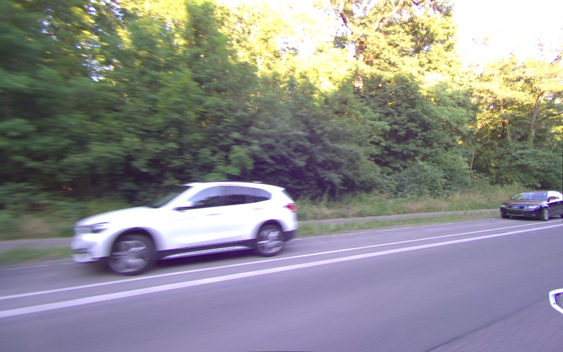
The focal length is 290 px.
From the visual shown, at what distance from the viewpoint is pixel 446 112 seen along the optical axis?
21.8 metres

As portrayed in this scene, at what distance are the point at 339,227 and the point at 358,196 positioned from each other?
22.0 ft

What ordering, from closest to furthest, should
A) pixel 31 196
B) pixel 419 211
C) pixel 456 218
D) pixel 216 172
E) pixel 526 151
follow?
pixel 31 196 < pixel 216 172 < pixel 456 218 < pixel 419 211 < pixel 526 151

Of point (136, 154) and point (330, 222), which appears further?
point (330, 222)

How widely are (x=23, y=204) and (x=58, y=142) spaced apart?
2.19 m

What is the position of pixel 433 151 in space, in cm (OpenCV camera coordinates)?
(1139, -192, 2195)

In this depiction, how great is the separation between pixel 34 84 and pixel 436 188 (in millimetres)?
22302

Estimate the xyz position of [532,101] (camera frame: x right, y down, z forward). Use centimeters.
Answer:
(2637, -776, 3060)

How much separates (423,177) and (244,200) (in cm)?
1818

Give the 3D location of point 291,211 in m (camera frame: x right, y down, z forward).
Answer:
(0.17, 0.74, 6.72)

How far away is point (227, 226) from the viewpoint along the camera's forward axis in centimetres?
577

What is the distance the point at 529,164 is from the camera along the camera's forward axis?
103 ft

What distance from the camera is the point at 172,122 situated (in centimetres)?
1118

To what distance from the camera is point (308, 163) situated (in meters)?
15.8

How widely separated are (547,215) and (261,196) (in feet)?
53.4

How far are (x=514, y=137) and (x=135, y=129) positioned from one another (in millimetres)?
42808

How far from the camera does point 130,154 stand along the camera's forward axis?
34.3 ft

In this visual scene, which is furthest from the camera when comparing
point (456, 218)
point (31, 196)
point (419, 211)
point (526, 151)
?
point (526, 151)

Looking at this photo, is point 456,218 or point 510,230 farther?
point 456,218

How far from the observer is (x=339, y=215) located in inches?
580

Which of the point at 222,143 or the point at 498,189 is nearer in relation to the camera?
the point at 222,143

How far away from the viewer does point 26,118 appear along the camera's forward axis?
9820 millimetres

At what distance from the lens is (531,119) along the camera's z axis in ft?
117
